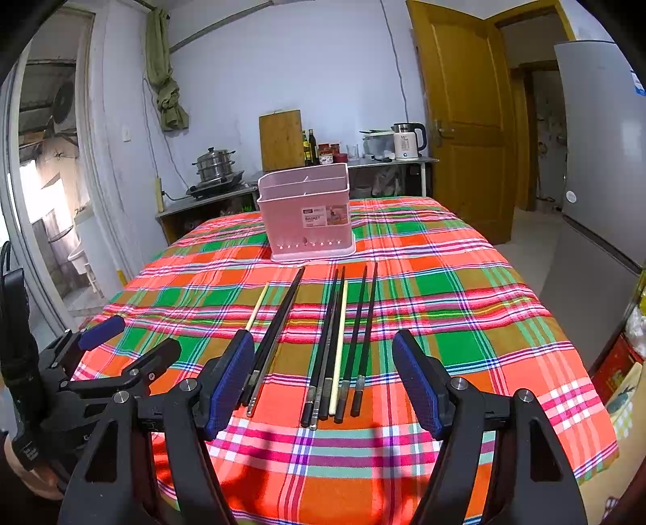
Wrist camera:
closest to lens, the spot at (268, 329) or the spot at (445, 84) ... spot at (268, 329)
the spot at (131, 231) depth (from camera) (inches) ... 45.4
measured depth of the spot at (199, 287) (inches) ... 14.9
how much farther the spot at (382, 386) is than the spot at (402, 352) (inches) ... 3.5
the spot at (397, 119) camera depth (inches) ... 61.9
